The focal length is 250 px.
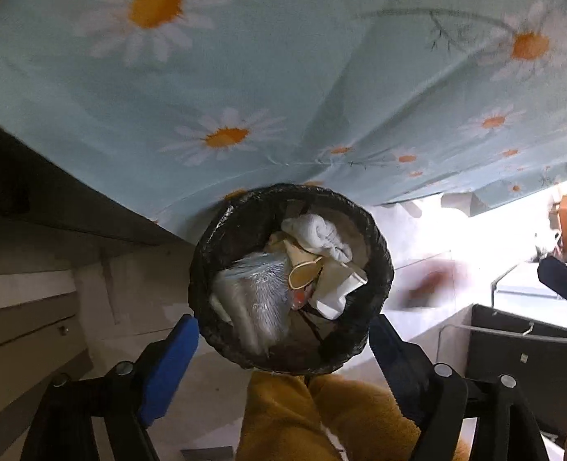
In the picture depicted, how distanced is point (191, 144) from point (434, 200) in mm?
1185

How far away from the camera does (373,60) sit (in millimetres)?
75

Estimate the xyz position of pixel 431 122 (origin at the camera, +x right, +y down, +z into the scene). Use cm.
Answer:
(9.6, -7.3, 13.5)

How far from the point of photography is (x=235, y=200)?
276mm

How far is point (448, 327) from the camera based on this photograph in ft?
3.28

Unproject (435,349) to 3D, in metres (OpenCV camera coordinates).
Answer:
(0.750, 0.568, 0.978)

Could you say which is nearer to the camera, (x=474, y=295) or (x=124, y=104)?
(x=124, y=104)

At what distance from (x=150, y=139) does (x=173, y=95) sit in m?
0.03

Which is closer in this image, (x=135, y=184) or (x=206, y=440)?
(x=135, y=184)

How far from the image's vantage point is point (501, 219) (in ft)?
3.81

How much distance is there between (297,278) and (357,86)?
295 mm

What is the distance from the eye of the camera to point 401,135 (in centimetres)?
16.1

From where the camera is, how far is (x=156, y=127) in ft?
0.29

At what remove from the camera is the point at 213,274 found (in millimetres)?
301

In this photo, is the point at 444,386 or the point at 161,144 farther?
the point at 161,144

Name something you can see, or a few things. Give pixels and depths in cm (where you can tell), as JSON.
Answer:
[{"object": "light blue daisy cloth", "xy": [284, 80], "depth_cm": 8.5}, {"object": "dark metal-framed box", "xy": [515, 338]}, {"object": "round trash bin", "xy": [202, 261], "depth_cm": 26.2}]

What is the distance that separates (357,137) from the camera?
0.17 m

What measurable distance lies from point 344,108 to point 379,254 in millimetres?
244
